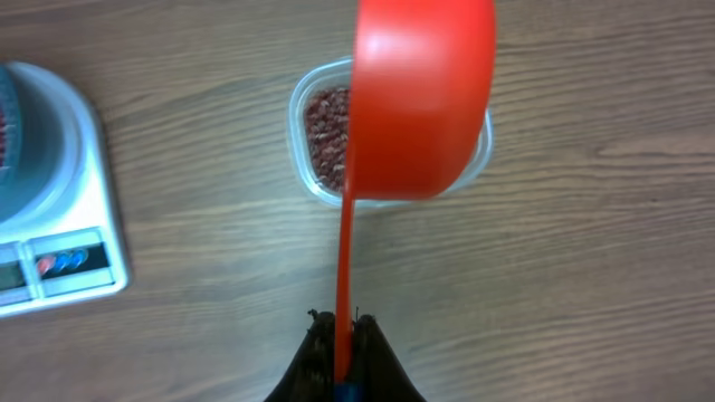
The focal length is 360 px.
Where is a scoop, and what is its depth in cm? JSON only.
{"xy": [426, 39], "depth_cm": 8.3}
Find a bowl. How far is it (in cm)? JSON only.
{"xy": [329, 76], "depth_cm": 28.9}
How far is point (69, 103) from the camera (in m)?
0.32
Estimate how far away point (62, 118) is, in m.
0.31
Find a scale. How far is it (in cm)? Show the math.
Position in the image: (63, 256)
Opposite edges: (64, 80), (64, 304)
Size in the image = 304 - 80 = 224 px
Actual size ≈ 20.3 cm
Depth = focal length × actual size / size in the image = 360 × 20.3 / 224 = 32.6 cm
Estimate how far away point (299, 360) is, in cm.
6.7
